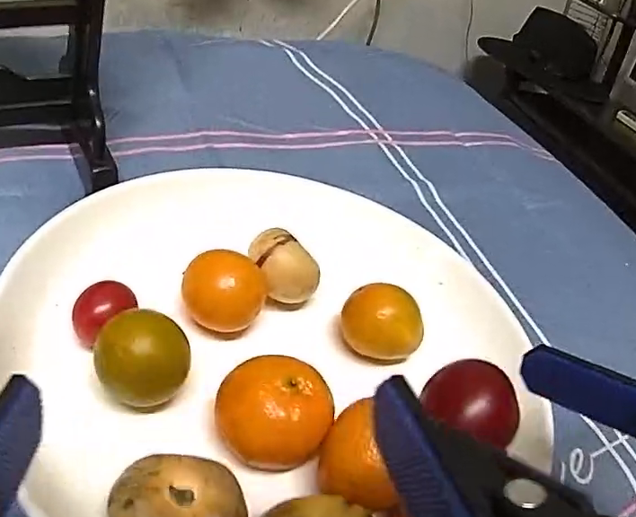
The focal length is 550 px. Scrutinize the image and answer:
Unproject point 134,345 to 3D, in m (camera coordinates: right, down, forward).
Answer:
(-0.066, 0.032, 0.192)

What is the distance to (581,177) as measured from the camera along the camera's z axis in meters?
1.03

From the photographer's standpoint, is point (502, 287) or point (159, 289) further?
point (502, 287)

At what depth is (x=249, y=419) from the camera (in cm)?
19.2

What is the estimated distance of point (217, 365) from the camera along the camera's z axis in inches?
9.64

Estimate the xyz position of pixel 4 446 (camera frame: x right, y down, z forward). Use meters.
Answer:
(-0.056, 0.036, 0.086)

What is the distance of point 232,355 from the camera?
0.25m

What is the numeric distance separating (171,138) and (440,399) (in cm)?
26.7

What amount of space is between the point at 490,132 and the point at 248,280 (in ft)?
1.18

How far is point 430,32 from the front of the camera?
3.936 ft

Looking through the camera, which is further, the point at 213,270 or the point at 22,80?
the point at 22,80

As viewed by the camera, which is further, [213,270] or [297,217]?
[297,217]

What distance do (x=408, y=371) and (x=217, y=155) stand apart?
0.19 metres

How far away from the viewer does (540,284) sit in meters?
0.35

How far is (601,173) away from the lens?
3.232 ft

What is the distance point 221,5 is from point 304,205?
80.5cm

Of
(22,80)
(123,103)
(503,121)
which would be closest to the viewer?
(22,80)

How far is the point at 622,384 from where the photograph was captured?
161mm

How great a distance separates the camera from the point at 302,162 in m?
0.38

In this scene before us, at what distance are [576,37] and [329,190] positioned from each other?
1032 mm

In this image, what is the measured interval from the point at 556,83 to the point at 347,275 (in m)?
0.98

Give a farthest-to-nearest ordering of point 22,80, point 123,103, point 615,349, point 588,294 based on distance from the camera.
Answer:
point 123,103 → point 588,294 → point 615,349 → point 22,80

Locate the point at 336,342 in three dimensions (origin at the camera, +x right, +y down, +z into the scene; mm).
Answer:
(10, 42, 276)
